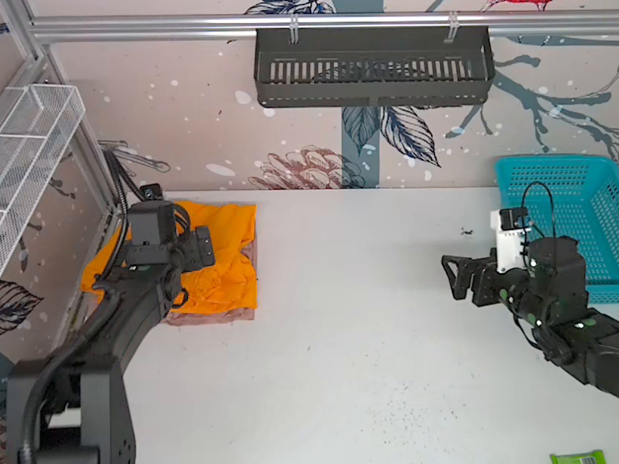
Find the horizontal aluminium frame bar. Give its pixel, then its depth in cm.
(263, 22), 95.4 cm
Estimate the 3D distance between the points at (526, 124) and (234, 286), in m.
0.698
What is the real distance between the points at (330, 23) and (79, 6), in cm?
43.6
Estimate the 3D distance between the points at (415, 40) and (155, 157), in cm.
62.4
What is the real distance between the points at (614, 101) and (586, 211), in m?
0.243
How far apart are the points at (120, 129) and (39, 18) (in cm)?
26.8
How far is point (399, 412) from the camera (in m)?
0.900
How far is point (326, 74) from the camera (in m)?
1.066
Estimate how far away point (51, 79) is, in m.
0.997
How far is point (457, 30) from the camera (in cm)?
91.9
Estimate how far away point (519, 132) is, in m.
1.161
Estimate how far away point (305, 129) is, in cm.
114.4
